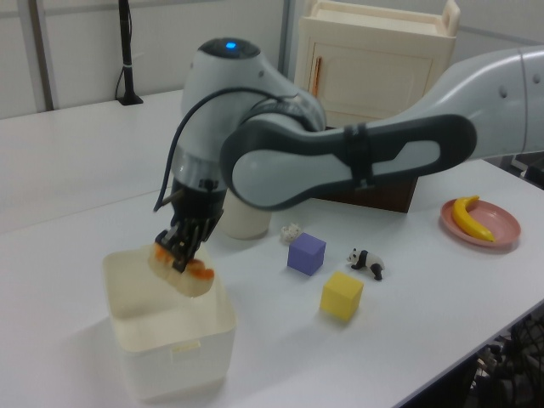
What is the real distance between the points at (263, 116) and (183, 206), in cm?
20.0
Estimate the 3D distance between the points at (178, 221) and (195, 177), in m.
0.09
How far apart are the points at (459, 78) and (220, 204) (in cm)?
34.5
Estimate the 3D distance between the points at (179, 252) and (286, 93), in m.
0.29
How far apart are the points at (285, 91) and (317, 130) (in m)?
0.06
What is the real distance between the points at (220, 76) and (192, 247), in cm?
30.3
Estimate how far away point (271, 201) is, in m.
0.54
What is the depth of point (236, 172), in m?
0.53
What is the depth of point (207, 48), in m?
0.58
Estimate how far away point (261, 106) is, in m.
0.58
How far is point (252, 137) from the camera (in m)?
0.52
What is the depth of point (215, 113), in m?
0.59
